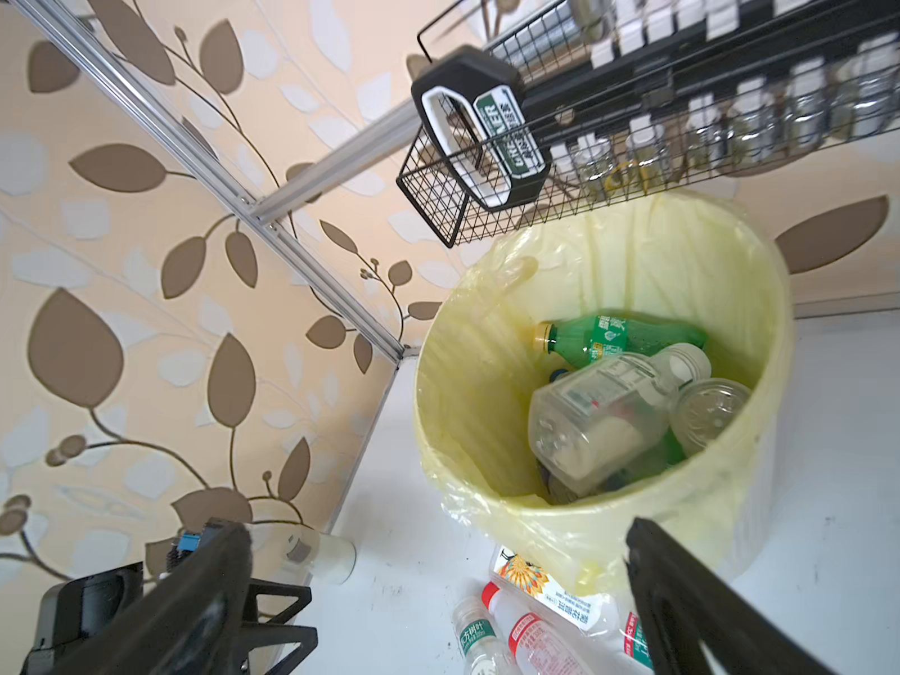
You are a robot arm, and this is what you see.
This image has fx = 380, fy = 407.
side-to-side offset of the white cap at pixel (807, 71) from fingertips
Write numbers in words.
Right: twenty centimetres
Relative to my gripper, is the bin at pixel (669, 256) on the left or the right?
Right
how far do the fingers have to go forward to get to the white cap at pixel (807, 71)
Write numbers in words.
Seventeen centimetres
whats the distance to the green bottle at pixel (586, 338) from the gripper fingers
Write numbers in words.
Thirty-six centimetres
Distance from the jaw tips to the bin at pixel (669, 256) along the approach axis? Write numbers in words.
Twenty-six centimetres
